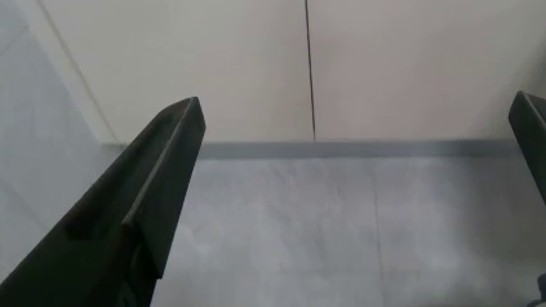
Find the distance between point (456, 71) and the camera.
It's 68.1 centimeters away.
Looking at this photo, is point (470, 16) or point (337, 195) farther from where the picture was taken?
Point (337, 195) is the more distant one.
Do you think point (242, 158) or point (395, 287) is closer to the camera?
That's point (395, 287).
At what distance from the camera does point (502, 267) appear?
Close to 73.4 centimeters.
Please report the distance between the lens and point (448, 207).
It's 83.1 centimeters away.
